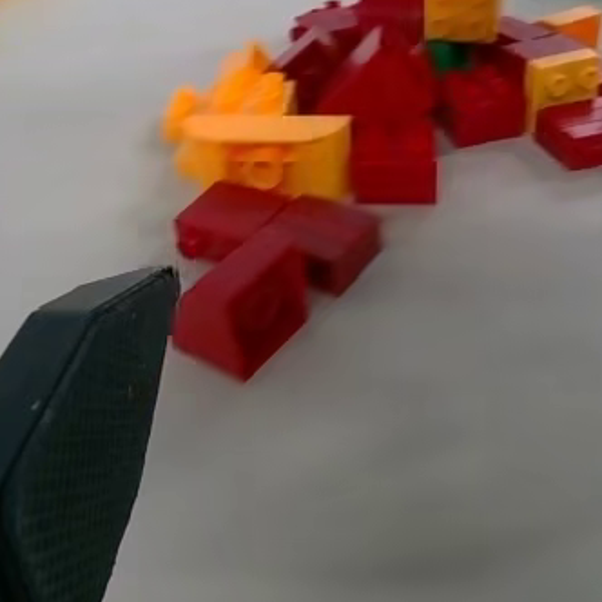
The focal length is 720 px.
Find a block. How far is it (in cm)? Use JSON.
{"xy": [234, 320], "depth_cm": 18.6}
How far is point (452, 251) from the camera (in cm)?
24.1
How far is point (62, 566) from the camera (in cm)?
6.6
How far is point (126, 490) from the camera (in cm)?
8.1
